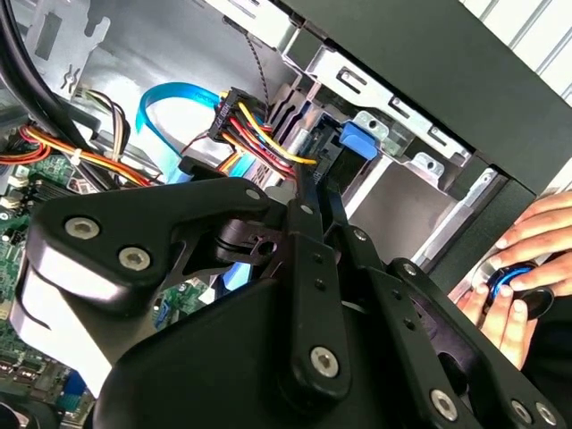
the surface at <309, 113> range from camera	17.9 centimeters
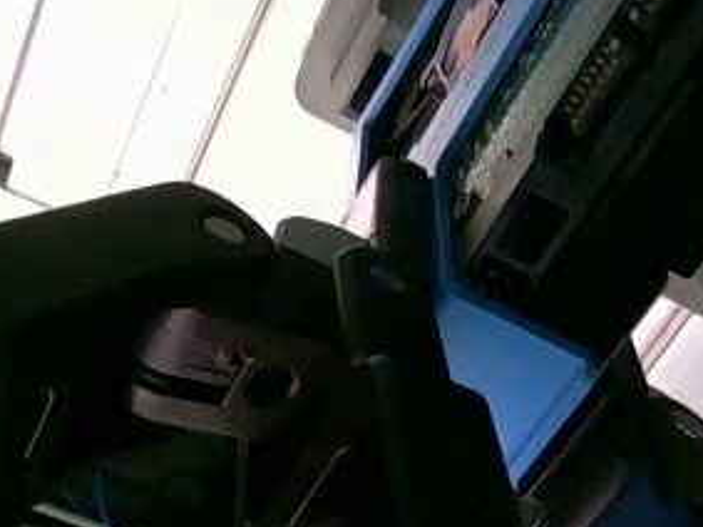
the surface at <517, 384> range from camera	13.5 centimeters
